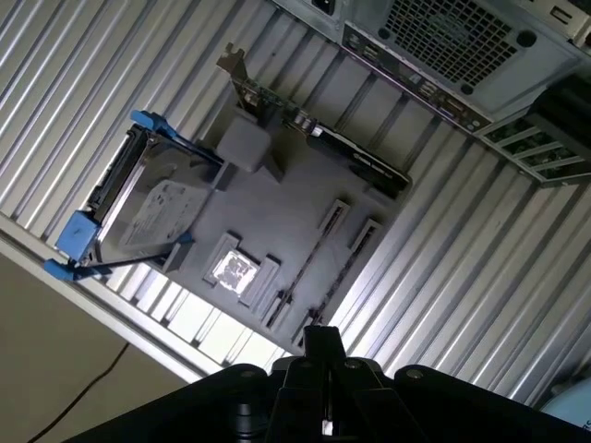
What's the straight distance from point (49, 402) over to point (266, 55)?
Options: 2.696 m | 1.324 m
1.324 m
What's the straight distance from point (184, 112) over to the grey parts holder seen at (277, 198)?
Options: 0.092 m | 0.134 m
0.134 m
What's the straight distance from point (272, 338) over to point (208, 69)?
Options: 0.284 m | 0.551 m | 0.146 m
0.284 m
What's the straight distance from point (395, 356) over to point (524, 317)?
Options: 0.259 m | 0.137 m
0.137 m
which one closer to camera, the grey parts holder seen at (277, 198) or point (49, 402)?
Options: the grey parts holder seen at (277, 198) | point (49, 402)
the grey parts holder seen at (277, 198)
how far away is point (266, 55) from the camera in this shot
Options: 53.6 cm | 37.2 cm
37.2 cm
